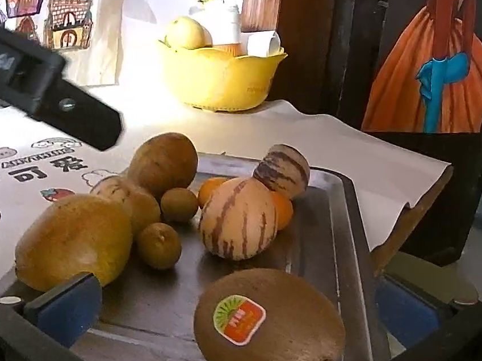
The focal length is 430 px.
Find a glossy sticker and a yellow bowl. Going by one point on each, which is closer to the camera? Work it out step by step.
Glossy sticker: pixel (239, 318), depth ≈ 15.8 cm
Yellow bowl: pixel (222, 81), depth ≈ 60.4 cm
Comparison: 15.8 < 60.4
Answer: glossy sticker
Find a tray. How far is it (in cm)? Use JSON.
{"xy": [347, 231], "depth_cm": 30.1}
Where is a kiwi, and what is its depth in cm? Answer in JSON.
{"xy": [270, 331], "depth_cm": 15.2}
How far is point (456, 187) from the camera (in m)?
1.324
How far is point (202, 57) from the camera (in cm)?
57.9
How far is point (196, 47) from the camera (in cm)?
58.7
